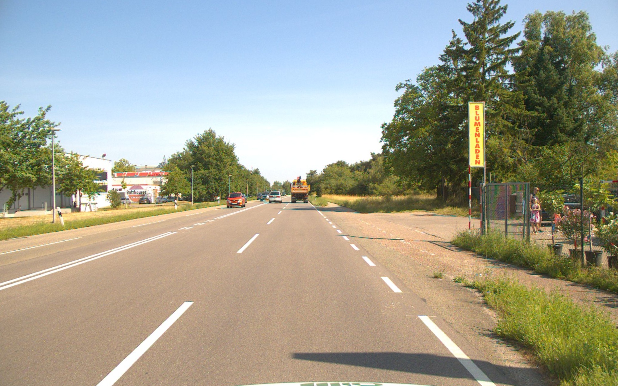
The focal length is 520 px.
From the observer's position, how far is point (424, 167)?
43244mm

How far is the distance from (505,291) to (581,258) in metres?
4.75

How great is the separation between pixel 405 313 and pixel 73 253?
9646 millimetres

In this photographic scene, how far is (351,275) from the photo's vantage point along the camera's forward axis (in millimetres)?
9539

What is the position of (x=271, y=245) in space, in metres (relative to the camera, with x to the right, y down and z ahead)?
(-1.23, 1.53, 14.87)

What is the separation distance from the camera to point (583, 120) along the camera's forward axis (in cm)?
4530

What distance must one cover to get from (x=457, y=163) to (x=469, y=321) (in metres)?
35.6

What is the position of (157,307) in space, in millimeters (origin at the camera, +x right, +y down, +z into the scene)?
(-2065, 1488, 6869)

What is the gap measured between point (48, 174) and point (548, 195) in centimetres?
3334

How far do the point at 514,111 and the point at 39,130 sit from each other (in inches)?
1393

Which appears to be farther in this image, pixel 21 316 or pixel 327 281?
pixel 327 281

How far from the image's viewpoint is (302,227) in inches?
894

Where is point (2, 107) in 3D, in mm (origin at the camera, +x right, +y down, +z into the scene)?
(-22148, -5600, 36966)

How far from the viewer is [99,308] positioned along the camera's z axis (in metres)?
6.77

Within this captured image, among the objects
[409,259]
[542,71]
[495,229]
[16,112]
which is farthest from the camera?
[542,71]

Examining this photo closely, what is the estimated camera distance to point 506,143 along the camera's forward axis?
3480 cm

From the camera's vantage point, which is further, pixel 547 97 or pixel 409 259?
pixel 547 97

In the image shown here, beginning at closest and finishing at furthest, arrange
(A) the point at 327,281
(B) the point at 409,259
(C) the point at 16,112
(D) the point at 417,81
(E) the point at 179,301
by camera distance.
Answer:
(E) the point at 179,301
(A) the point at 327,281
(B) the point at 409,259
(C) the point at 16,112
(D) the point at 417,81

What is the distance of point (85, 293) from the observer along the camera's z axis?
307 inches

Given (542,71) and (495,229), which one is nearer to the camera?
(495,229)

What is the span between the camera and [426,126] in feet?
140

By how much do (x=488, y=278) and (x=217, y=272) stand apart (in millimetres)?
4924

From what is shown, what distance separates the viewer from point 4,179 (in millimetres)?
34219
